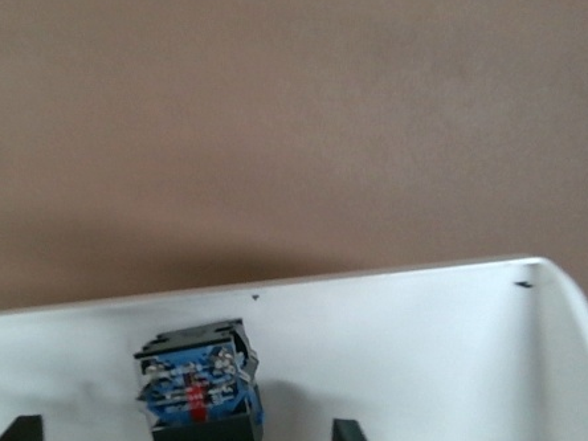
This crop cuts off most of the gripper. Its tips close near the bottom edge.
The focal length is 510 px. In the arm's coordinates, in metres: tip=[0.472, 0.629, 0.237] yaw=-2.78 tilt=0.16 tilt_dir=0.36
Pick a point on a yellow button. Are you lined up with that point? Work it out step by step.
Yellow button: at (203, 415)
Spot straight below the gripper: (200, 413)
Error right in the image ≈ 0.001 m
Error up in the image ≈ 0.000 m
Image right, in the arm's axes = (cos(yaw), sin(yaw)) = (cos(-2.78), sin(-2.78)) = (-0.935, -0.354)
Image up, in the arm's axes = (-sin(yaw), cos(yaw)) = (0.354, -0.935)
Move = error right · image right + error up · image up = 0.001 · (-0.935, -0.354) + 0.000 · (0.354, -0.935) = (-0.001, 0.000) m
Target = tip + move = (0.472, 0.629) + (-0.001, 0.000) = (0.471, 0.629) m
Length of the move = √((-0.001)² + 0.000²) = 0.001 m
Lined up (within 0.02 m)? 0.001 < 0.02, so yes
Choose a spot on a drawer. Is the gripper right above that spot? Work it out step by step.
Drawer: at (395, 280)
Spot straight below the gripper: (200, 413)
Error right in the image ≈ 0.067 m
Error up in the image ≈ 0.044 m
Image right, in the arm's axes = (cos(yaw), sin(yaw)) = (cos(-2.78), sin(-2.78)) = (-0.935, -0.354)
Image up, in the arm's axes = (-sin(yaw), cos(yaw)) = (0.354, -0.935)
Move = error right · image right + error up · image up = 0.067 · (-0.935, -0.354) + 0.044 · (0.354, -0.935) = (-0.047, -0.065) m
Target = tip + move = (0.472, 0.629) + (-0.047, -0.065) = (0.425, 0.564) m
Length of the move = √((-0.047)² + (-0.065)²) = 0.080 m
Lined up (within 0.02 m)? 0.080 ≥ 0.02, so no
